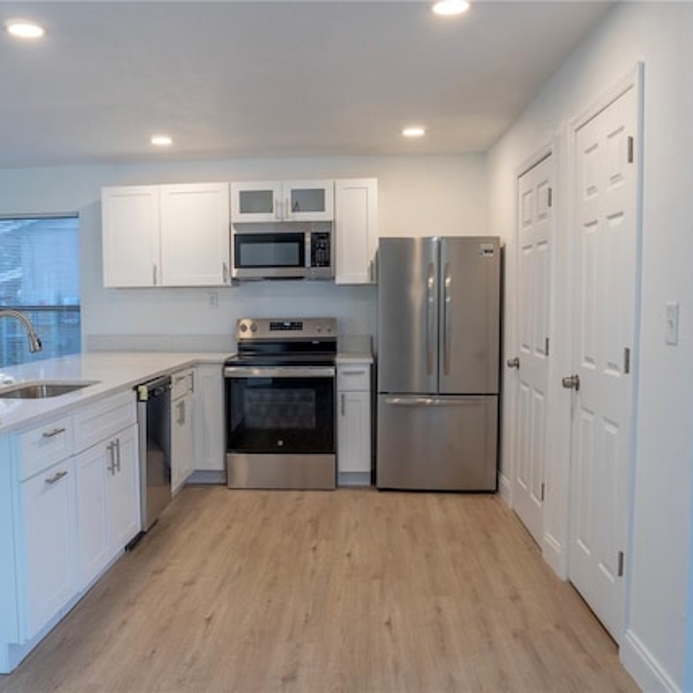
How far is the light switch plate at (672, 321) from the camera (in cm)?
188.7
